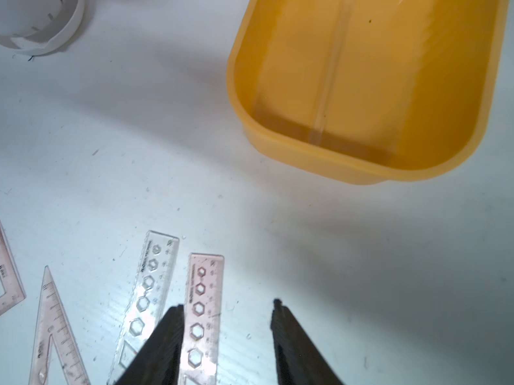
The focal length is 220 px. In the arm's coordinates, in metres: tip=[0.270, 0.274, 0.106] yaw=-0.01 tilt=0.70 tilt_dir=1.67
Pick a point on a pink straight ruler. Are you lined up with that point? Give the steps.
Pink straight ruler: at (211, 286)
Where the gripper would land if lowered vertically: (235, 282)
Error right in the picture ≈ -0.021 m
Error up in the picture ≈ -0.003 m
Picture right, in the arm's axes = (cos(yaw), sin(yaw)) = (cos(-0.01), sin(-0.01)) = (1.000, -0.010)
Picture up, in the arm's axes = (-sin(yaw), cos(yaw)) = (0.010, 1.000)
Move = error right × picture right + error up × picture up = -0.021 × (1.000, -0.010) + (-0.003) × (0.010, 1.000) = (-0.021, -0.003) m
Goal = tip + move = (0.270, 0.274) + (-0.021, -0.003) = (0.249, 0.271) m
Length of the move = √((-0.021)² + (-0.003)²) = 0.021 m
Lined up (within 0.02 m)? 0.021 ≥ 0.02, so no
